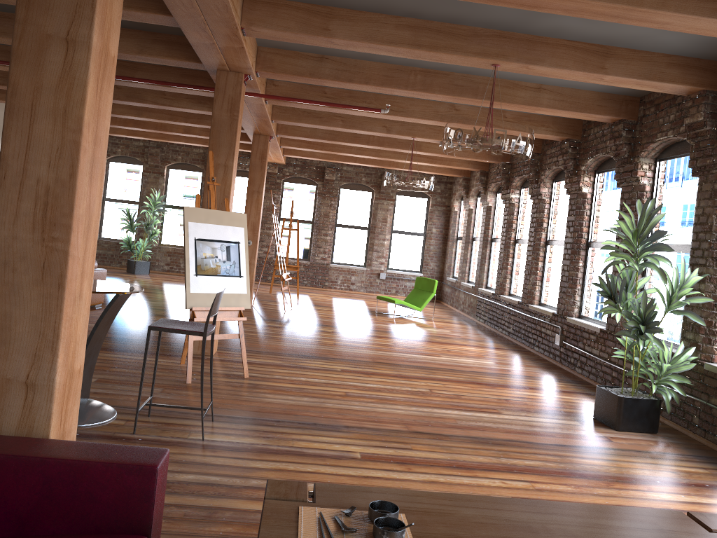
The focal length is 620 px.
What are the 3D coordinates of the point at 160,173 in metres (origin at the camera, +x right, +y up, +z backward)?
(-4.99, 1.69, -15.64)

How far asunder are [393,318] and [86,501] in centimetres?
977

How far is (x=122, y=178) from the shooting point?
15.8 m

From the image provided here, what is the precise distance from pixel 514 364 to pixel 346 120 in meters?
4.45

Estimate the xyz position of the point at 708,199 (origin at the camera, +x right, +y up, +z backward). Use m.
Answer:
(3.23, 0.38, -5.72)

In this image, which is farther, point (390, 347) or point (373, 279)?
point (373, 279)

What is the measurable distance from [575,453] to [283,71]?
469cm

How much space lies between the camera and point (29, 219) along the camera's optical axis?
231 centimetres

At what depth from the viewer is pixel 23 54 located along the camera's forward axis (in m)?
2.30

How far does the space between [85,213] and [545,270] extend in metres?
8.43

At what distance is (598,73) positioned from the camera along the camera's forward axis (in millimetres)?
5507

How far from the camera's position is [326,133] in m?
11.2

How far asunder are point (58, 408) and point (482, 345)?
7.89 m

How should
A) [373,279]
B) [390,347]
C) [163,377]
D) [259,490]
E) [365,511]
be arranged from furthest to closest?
[373,279], [390,347], [163,377], [259,490], [365,511]

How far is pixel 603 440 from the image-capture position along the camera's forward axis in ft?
16.9

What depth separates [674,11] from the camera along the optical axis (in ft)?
13.2

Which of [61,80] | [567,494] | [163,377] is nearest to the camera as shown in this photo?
[61,80]

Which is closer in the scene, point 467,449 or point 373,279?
point 467,449

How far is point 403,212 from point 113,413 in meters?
12.5

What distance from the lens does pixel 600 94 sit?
23.1ft

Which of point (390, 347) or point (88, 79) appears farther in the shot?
point (390, 347)

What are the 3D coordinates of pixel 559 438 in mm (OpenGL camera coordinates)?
(1643, -1619, -5079)

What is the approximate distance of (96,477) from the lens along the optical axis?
212cm
